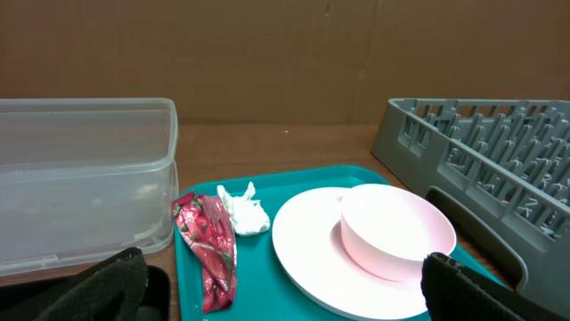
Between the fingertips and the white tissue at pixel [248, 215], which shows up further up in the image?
The white tissue at pixel [248, 215] is further up in the image.
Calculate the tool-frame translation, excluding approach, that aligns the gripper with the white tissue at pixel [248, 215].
You'd move 4.2cm left and 12.4cm down.
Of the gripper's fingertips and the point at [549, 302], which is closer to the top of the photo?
The gripper's fingertips are nearer the top of the photo than the point at [549, 302].
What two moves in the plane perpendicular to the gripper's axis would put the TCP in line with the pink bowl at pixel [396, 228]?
It's 13.8cm right and 16.1cm down.
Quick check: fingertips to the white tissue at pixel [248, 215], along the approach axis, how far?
That'd be 19.3cm.
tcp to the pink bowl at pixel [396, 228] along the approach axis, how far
About 21.6cm.
